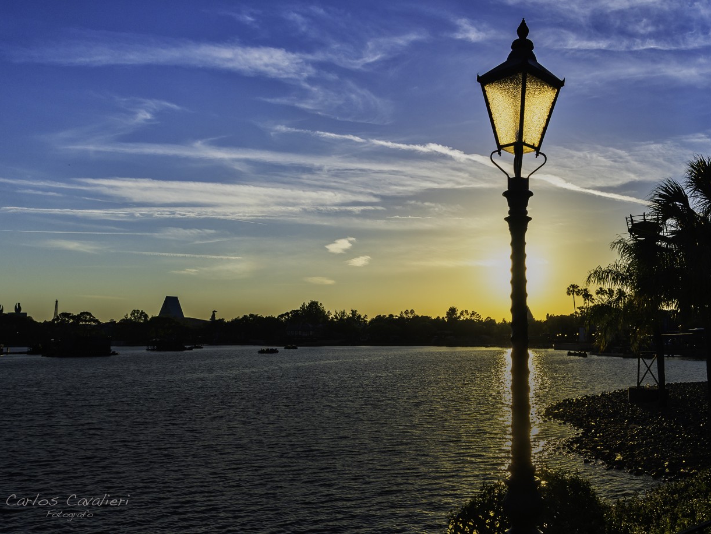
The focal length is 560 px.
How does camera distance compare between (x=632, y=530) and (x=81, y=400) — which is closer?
(x=632, y=530)

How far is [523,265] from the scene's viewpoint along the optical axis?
7.13m

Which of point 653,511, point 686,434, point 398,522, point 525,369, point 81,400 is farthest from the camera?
point 81,400

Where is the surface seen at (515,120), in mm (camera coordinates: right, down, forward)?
(1985, -1807, 6918)

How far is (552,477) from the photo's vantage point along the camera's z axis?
15019 mm

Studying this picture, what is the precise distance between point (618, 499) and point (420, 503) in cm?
741

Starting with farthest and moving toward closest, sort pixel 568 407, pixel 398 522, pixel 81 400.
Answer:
pixel 81 400 → pixel 568 407 → pixel 398 522

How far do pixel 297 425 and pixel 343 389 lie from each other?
29.6 m

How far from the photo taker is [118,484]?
25.6 meters

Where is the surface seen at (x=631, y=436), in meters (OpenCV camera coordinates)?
(14.69, 9.00, 29.71)

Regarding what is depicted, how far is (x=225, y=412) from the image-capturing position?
50.4m

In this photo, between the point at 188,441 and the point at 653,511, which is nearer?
the point at 653,511

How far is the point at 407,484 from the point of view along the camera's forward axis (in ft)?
82.5

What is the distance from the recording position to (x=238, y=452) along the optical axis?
3254 centimetres

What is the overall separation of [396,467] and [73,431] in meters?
26.1

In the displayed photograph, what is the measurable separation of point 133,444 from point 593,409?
3255 cm

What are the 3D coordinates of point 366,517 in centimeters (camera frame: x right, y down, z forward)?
(41, 934, 2081)

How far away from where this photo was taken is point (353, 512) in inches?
843

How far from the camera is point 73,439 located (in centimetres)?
3749

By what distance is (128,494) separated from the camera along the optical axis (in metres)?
24.2

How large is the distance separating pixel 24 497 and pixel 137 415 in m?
26.1

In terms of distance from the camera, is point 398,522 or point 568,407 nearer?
point 398,522

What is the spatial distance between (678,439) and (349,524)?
16956 millimetres
